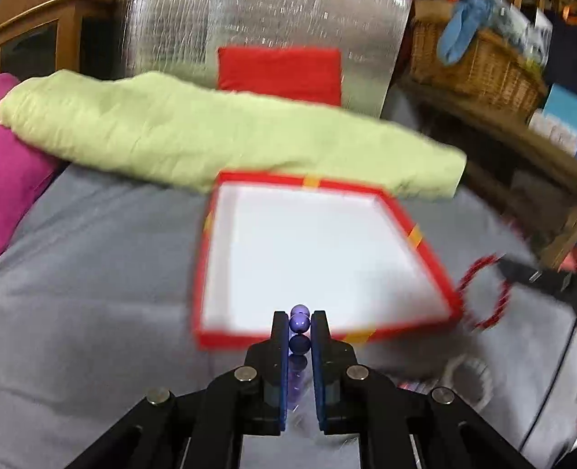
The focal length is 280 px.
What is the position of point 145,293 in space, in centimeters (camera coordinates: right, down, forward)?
(-14.0, 5.6, 24.5)

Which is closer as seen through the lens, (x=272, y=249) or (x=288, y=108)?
(x=272, y=249)

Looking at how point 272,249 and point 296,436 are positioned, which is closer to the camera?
point 296,436

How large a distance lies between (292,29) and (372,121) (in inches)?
21.17

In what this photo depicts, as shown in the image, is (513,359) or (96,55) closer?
(513,359)

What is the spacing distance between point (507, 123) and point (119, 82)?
91.9 centimetres

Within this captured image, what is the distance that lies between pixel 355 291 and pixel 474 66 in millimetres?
721

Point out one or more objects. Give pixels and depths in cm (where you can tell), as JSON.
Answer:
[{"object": "wicker basket", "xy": [478, 63], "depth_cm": 52.1}, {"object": "folded light-green blanket", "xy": [204, 136], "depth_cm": 37.4}, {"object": "red cushion", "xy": [280, 72], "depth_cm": 78.9}, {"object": "purple bead bracelet", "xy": [299, 323]}, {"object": "red bracelet", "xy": [487, 295]}, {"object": "shallow red box", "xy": [296, 180], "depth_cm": 42.3}]

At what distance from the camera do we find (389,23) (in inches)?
29.09

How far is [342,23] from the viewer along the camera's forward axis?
76.0 centimetres

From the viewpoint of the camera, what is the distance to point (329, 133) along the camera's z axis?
1.614ft

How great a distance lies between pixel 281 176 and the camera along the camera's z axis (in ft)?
1.367

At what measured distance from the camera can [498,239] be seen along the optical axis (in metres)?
0.464

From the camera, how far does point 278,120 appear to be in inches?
17.50

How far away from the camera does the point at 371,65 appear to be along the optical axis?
0.858m

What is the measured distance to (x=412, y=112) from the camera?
102.5cm

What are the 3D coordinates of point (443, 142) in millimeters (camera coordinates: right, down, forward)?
(652, -397, 1010)

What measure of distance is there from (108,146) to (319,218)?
31.6 centimetres
